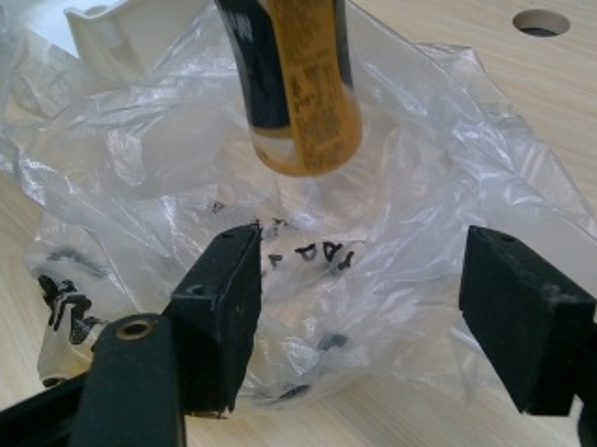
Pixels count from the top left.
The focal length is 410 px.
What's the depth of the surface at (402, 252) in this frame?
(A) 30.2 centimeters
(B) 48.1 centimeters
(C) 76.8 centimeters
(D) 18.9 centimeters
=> (D)
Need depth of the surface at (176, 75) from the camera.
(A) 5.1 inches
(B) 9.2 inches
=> (B)
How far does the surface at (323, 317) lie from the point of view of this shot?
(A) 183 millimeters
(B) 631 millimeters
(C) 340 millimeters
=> (A)
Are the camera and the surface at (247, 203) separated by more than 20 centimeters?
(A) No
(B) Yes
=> (B)
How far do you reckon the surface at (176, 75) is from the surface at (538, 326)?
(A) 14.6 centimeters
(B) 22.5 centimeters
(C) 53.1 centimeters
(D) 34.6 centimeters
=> (B)
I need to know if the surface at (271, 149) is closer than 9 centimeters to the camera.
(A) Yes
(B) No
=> (B)
